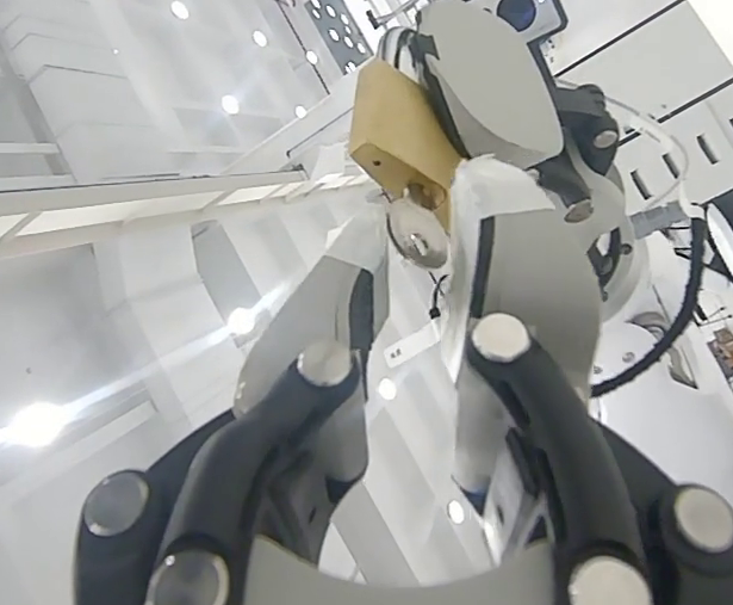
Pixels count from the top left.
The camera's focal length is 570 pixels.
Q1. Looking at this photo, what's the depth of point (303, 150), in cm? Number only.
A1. 578.2

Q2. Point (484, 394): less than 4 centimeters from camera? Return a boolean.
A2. false

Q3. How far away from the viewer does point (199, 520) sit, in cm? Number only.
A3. 7.3

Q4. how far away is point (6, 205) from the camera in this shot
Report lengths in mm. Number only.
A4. 3152

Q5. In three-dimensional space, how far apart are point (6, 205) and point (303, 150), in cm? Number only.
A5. 315.5

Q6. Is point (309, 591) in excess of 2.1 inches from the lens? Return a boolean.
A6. true

